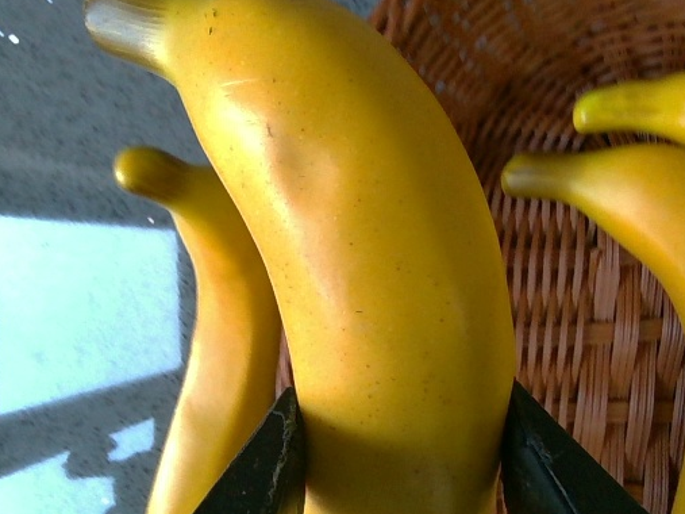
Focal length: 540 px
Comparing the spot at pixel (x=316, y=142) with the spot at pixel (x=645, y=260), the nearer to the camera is the spot at pixel (x=316, y=142).
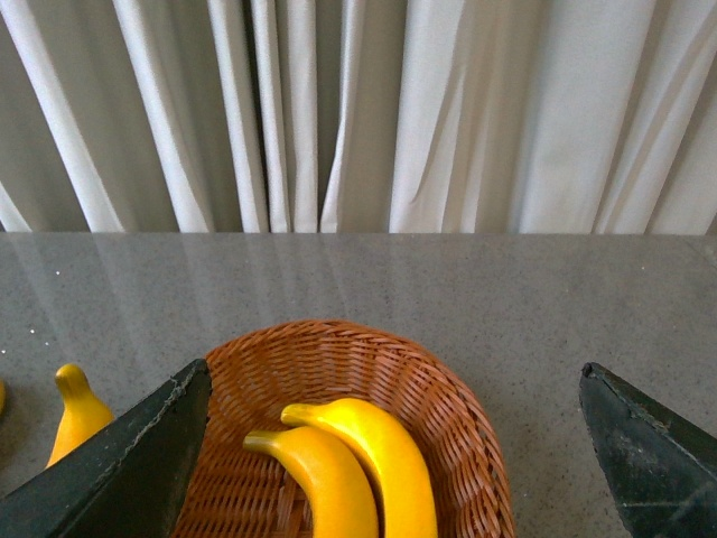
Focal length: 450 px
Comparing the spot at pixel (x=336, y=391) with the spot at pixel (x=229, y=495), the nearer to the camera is the spot at pixel (x=229, y=495).
